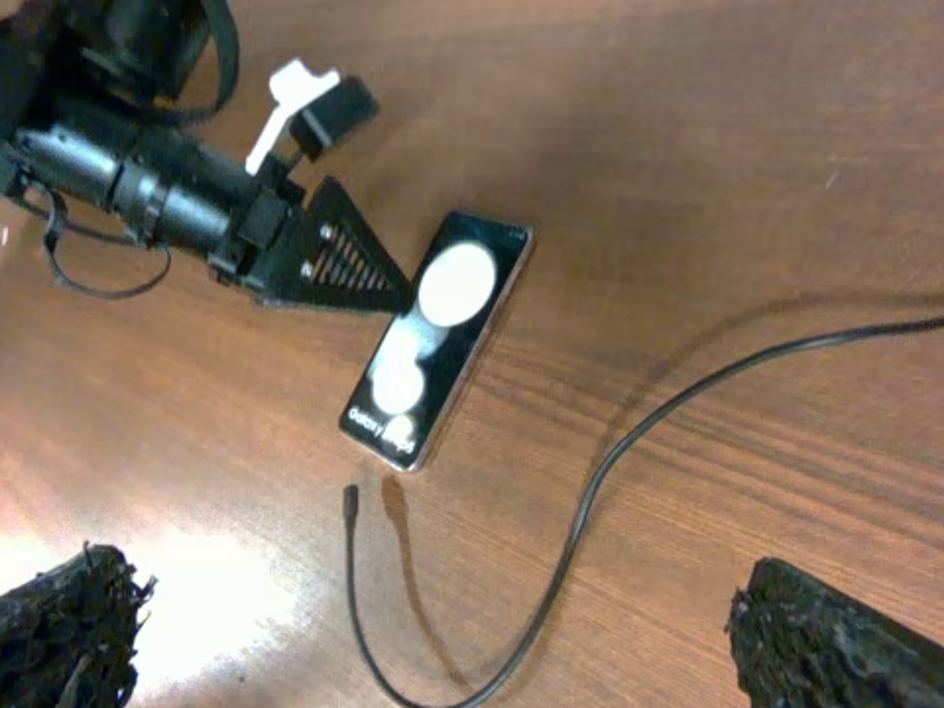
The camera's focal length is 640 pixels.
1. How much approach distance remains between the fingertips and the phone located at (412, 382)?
27.8 cm more.
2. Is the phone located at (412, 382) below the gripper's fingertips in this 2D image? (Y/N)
N.
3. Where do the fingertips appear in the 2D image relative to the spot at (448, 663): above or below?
In the 2D image, the fingertips are above the spot at (448, 663).
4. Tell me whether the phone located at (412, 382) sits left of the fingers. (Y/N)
Y
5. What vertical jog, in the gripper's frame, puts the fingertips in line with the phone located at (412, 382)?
It's 10.9 cm down in the gripper's frame.
